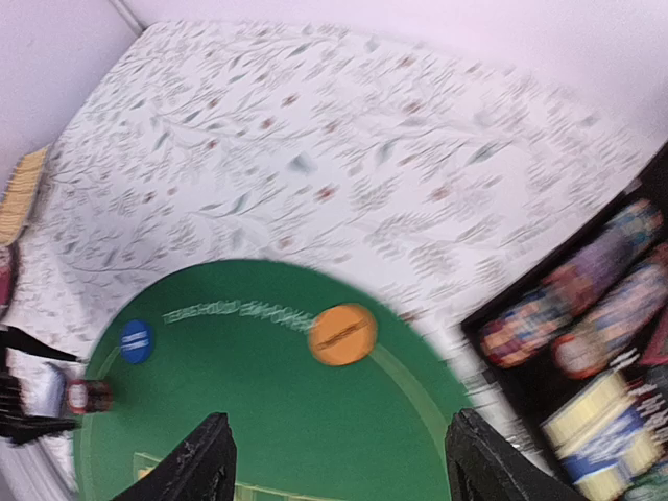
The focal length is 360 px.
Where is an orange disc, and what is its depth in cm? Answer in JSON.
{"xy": [341, 338], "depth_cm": 28.6}
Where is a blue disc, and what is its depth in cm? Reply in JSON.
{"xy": [138, 333], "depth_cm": 33.6}
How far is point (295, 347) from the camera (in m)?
0.295
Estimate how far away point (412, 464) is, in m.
0.239
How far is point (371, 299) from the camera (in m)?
0.293
